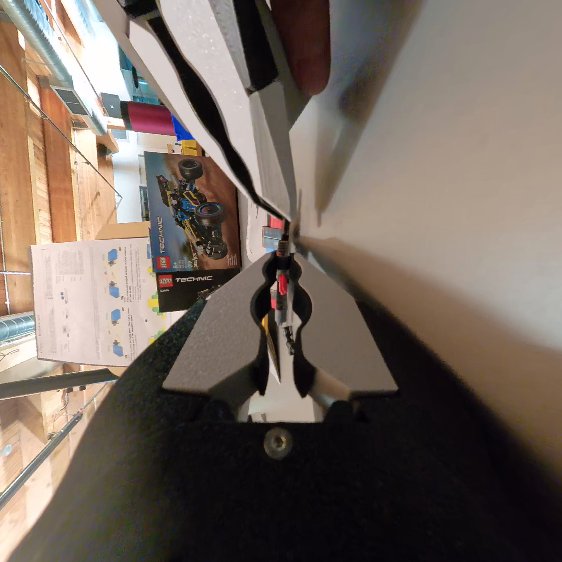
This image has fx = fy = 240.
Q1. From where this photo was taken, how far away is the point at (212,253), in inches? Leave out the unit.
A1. 16.1

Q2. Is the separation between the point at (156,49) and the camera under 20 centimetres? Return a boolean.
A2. True

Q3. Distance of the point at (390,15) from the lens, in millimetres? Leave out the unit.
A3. 82

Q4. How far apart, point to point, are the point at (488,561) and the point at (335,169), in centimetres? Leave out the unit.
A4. 13.2

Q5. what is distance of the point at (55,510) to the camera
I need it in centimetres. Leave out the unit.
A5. 4.4

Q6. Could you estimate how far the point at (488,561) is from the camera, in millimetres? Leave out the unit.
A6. 37

